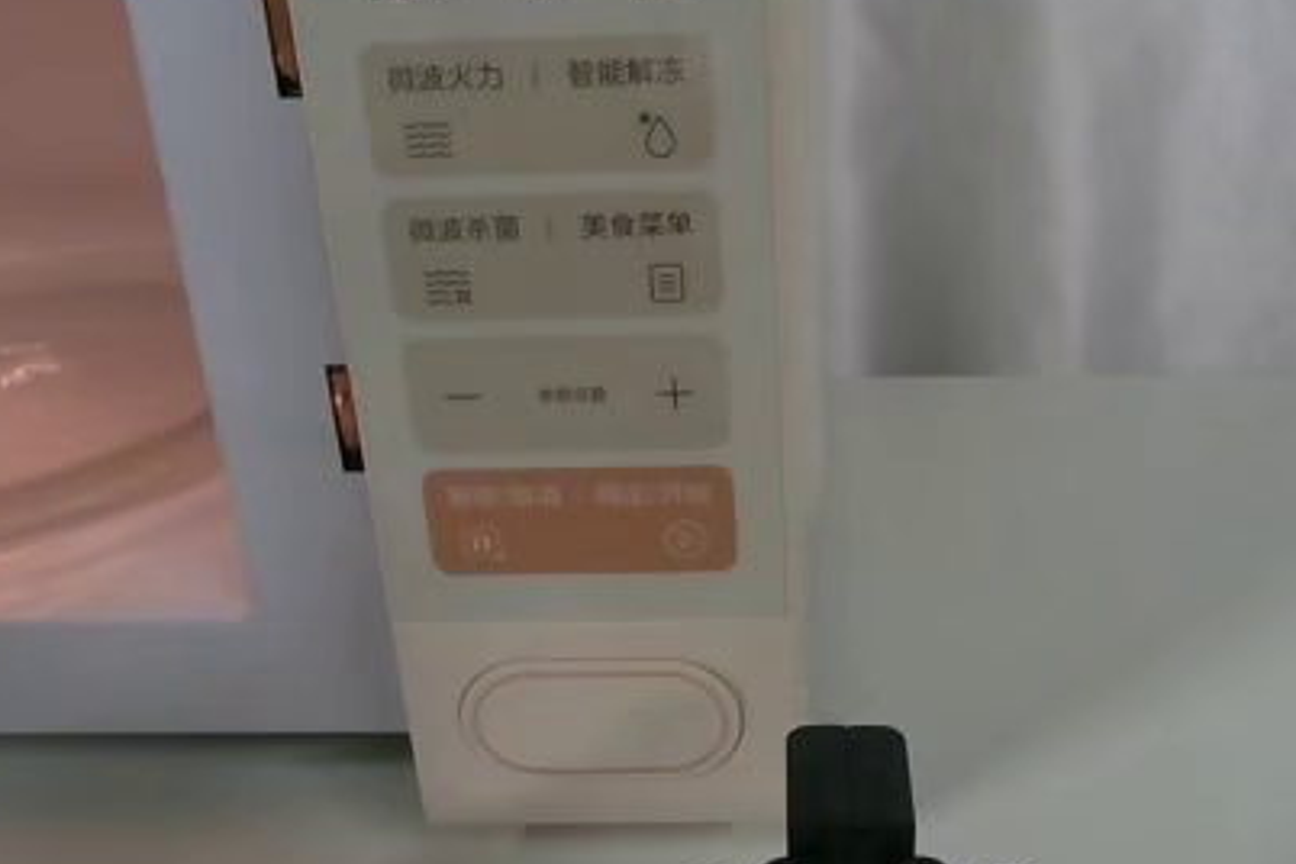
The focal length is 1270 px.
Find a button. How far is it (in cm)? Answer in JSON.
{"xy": [543, 717], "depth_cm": 25.8}
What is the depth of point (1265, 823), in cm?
28.4
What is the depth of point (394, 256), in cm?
22.1
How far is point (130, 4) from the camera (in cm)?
20.7
